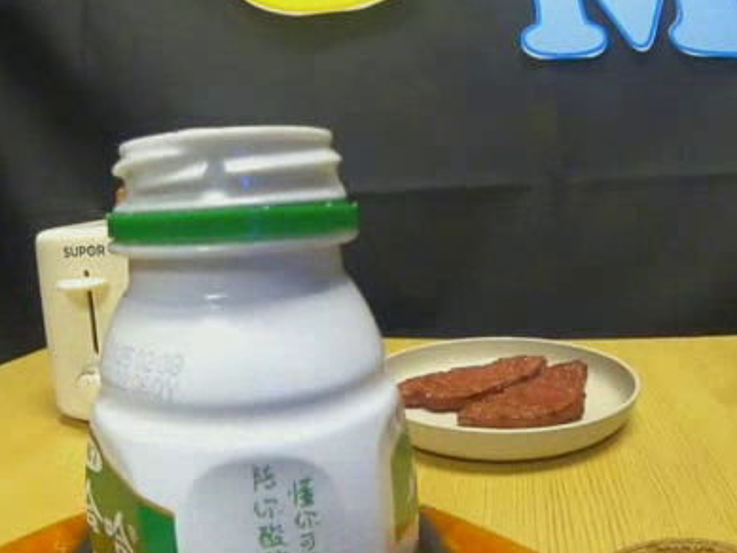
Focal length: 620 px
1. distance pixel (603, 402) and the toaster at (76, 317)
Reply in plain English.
14.3 inches
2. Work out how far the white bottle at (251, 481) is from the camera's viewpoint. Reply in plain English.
Maybe 3.6 inches.
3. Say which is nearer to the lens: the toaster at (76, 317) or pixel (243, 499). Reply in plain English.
I'd say pixel (243, 499).
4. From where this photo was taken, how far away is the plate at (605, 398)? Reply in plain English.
About 16.1 inches from the camera.
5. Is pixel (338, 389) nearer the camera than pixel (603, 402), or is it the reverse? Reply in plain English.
That's pixel (338, 389).
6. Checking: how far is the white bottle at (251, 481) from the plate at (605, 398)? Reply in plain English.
roughly 14.7 inches
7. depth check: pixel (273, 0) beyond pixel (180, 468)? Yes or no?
yes
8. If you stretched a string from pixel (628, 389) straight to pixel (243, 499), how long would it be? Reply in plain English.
roughly 14.5 inches
